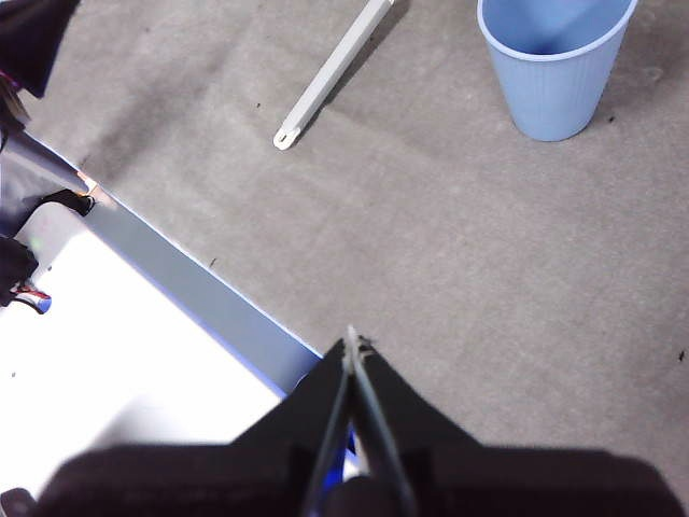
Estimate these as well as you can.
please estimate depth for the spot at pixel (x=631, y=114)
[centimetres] around 33.9 centimetres
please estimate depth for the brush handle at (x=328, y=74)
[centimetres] around 43.3 centimetres
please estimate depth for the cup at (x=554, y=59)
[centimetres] around 25.7 centimetres
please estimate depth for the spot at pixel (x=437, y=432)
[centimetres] around 8.4 centimetres
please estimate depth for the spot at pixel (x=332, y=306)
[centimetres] around 37.2 centimetres
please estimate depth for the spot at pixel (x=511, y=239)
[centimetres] around 34.1 centimetres
